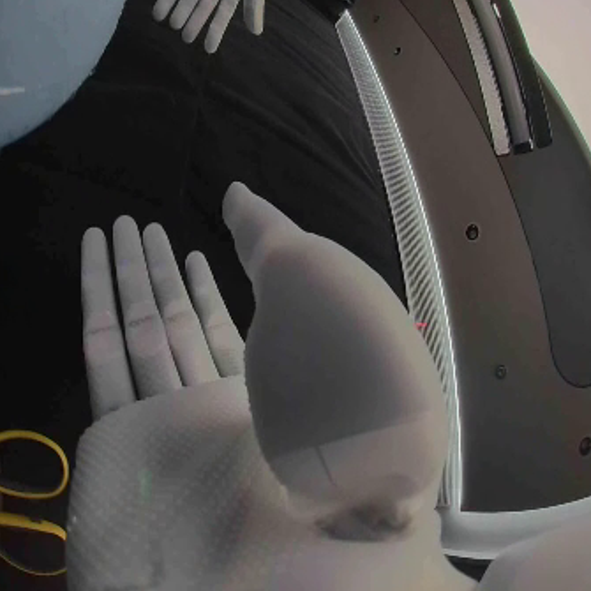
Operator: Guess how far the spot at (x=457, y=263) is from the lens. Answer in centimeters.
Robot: 117.9
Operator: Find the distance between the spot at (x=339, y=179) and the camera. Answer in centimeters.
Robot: 118.2
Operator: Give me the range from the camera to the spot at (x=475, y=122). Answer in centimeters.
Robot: 105.5
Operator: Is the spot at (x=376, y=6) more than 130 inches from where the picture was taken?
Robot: no
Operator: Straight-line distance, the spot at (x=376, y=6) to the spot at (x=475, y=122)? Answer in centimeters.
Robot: 159.2
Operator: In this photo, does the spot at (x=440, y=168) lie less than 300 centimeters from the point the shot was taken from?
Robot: yes
